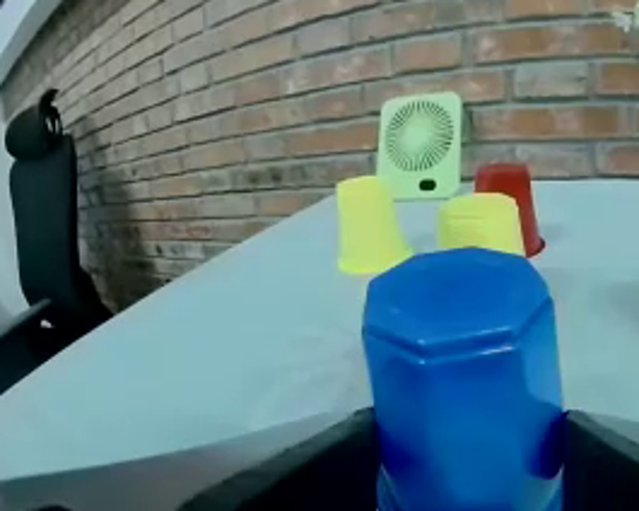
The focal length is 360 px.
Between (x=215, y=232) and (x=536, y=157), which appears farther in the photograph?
(x=215, y=232)

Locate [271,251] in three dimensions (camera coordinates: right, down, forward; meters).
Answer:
(-0.056, -0.004, 0.444)

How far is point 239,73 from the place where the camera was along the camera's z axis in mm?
727

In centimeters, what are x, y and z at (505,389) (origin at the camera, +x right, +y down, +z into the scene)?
(3.7, 2.9, 6.8)

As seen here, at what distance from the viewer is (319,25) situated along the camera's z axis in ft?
1.918

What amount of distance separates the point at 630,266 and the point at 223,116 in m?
0.800

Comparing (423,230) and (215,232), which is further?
(215,232)

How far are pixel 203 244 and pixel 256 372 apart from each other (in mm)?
832

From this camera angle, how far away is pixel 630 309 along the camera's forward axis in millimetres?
169

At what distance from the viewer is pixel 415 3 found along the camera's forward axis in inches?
18.70

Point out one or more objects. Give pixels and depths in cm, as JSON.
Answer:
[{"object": "upturned blue cup", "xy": [464, 391], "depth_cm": 6.9}]

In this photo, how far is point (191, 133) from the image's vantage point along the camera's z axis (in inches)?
34.68

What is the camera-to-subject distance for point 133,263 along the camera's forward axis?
1330mm

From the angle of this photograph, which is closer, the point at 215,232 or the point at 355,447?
the point at 355,447

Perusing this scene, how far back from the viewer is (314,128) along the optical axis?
2.199 ft

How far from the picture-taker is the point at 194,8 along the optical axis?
0.744 m

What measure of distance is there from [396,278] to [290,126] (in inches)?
25.97

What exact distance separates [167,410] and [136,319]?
0.522ft
